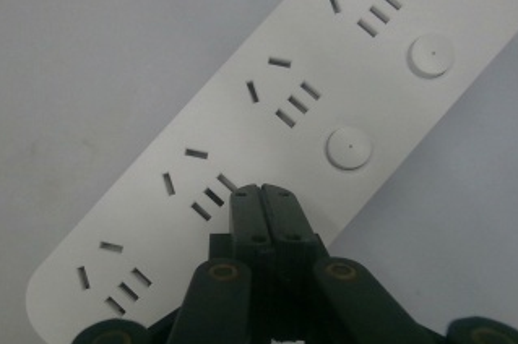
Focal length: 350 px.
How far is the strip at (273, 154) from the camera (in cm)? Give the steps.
Physical size ~ 6.7 cm
Edge pixels: (201, 88), (348, 223)
Size in the image = sqrt((348 - 201)**2 + (223 - 88)**2) = 200 px
Depth = focal length * physical size / size in the image = 350 * 6.7 / 200 = 11.7 cm
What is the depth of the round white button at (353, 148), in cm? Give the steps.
Physical size ~ 1.4 cm
Edge pixels: (327, 148), (371, 148)
Size in the image = 371 - 327 = 44 px
Depth = focal length * physical size / size in the image = 350 * 1.4 / 44 = 11.1 cm
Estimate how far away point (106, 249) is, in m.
0.12
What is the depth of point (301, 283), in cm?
7.5
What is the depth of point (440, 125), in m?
0.15
